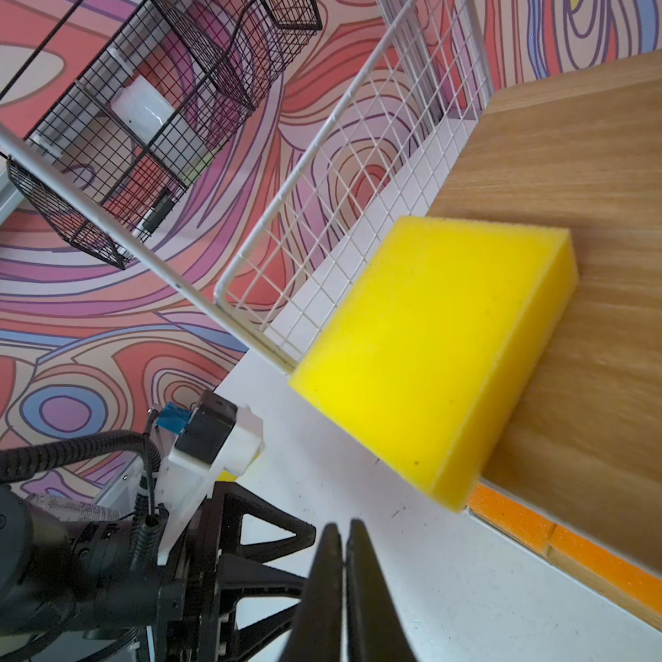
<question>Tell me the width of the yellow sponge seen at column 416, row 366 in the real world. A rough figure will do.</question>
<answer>7 cm or so.</answer>
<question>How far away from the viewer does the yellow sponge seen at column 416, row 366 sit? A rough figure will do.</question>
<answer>Roughly 12 cm from the viewpoint.</answer>
